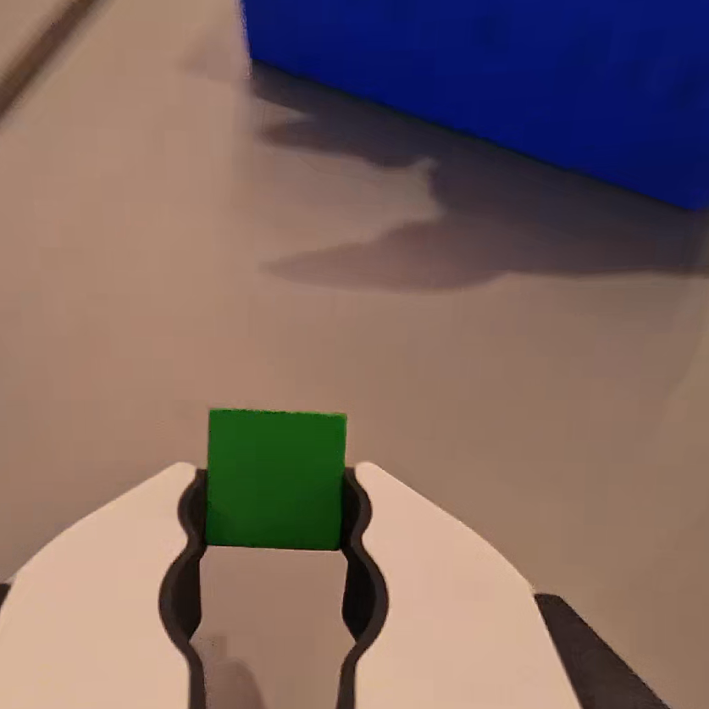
Question: how far away is the surface at 678,283 from the camera in this shot
I need it in millimeters. Tell me briefly.
Answer: From the lens, the surface at 678,283 is about 372 millimetres away.

Question: how far away is the surface at 636,84 from the camera in this shot
I need it in millimeters. Tell me briefly.
Answer: From the lens, the surface at 636,84 is about 356 millimetres away.

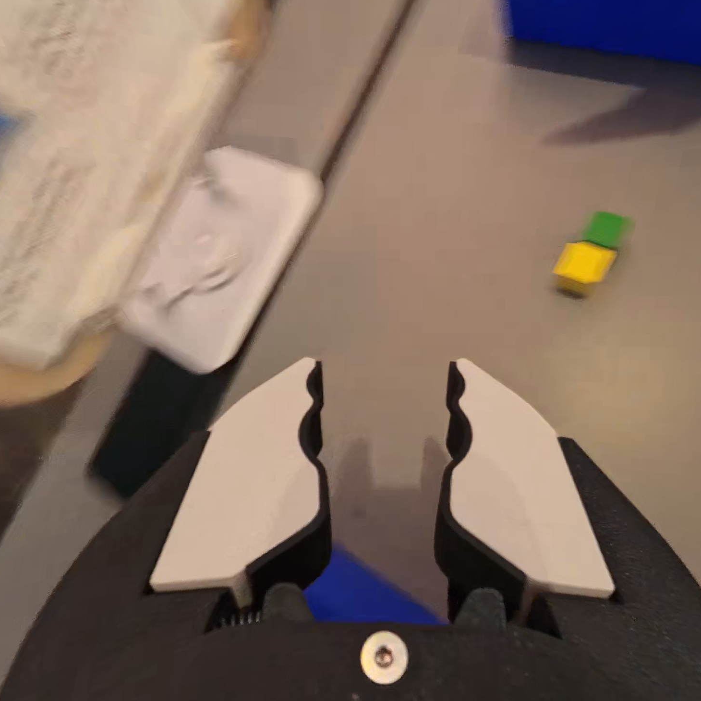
Question: how far away is the surface at 78,675 from the camera in this shot
I need it in millimeters. Tell me briefly.
Answer: From the lens, the surface at 78,675 is about 50 millimetres away.

Question: how far away is the surface at 570,346 from the camera in this shot
I need it in millimeters. Tell me briefly.
Answer: From the lens, the surface at 570,346 is about 278 millimetres away.

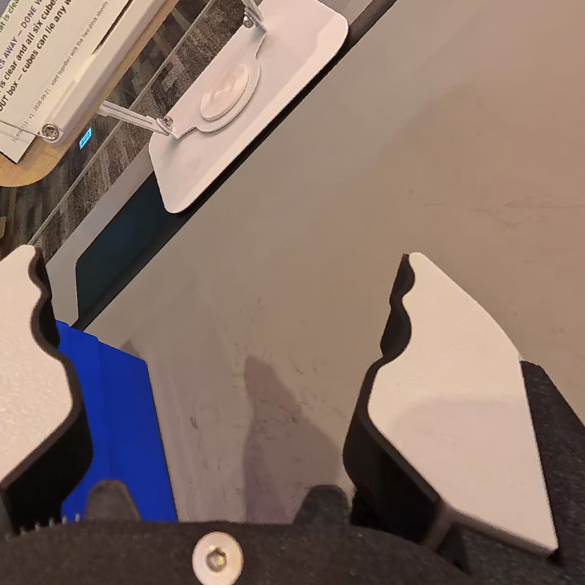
Question: how far away is the surface at 96,367 from the camera in this shot
I need it in millimeters. Tell me briefly.
Answer: From the lens, the surface at 96,367 is about 280 millimetres away.

Question: how far away is the surface at 232,25 from the camera in this shot
I need it in millimeters. Tell me briefly.
Answer: From the lens, the surface at 232,25 is about 2025 millimetres away.

